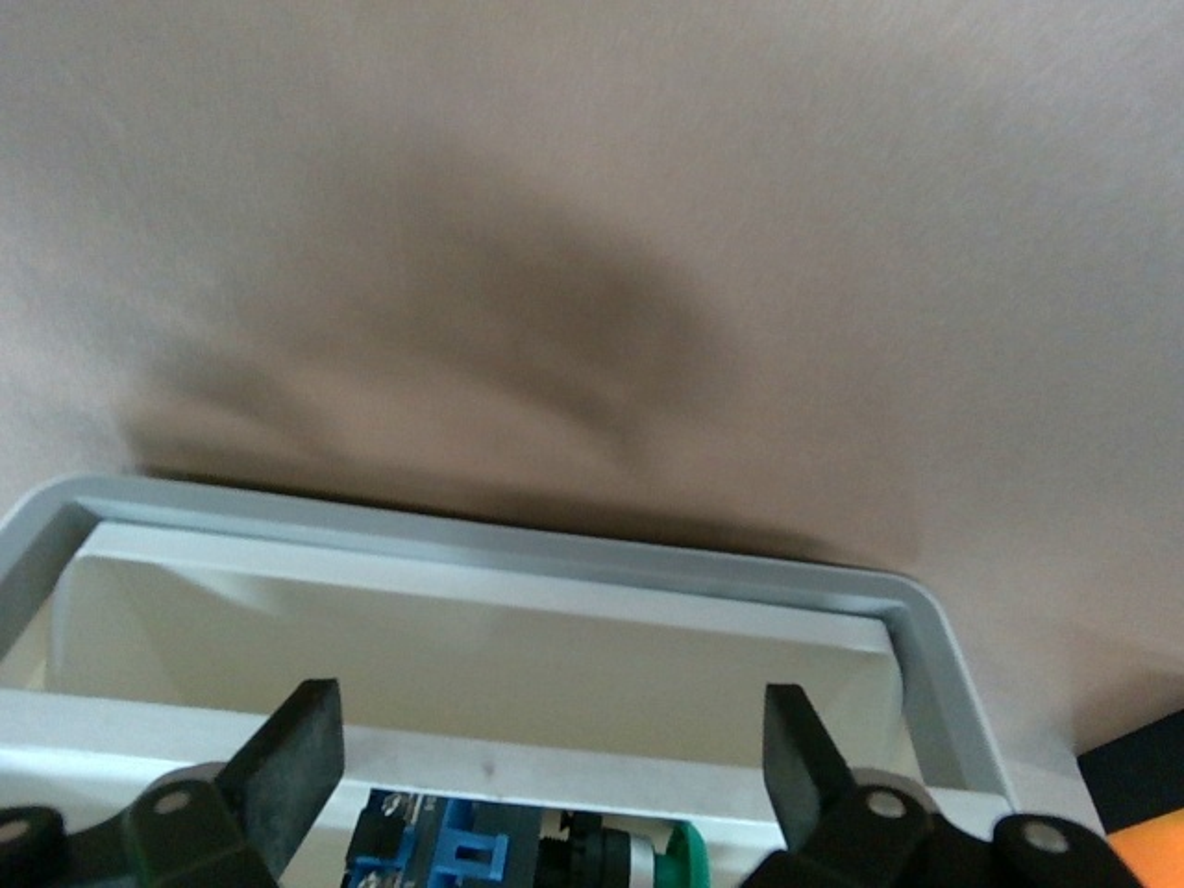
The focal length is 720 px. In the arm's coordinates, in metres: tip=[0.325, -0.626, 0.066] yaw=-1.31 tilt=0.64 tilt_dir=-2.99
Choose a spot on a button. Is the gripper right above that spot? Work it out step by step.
Button: pixel (539, 859)
Spot straight below the gripper: (581, 488)
Gap right in the picture ≈ -0.002 m
Gap up in the picture ≈ -0.024 m
Picture right, in the arm's axes = (cos(yaw), sin(yaw)) = (cos(-1.31), sin(-1.31)) = (0.258, -0.966)
Picture up, in the arm's axes = (-sin(yaw), cos(yaw)) = (0.966, 0.258)
Move = gap right × picture right + gap up × picture up = -0.002 × (0.258, -0.966) + (-0.024) × (0.966, 0.258) = (-0.024, -0.004) m
New position = tip + move = (0.325, -0.626) + (-0.024, -0.004) = (0.301, -0.630) m
Distance to move = √((-0.024)² + (-0.004)²) = 0.024 m
Lined up (within 0.02 m)? 0.024 ≥ 0.02, so no
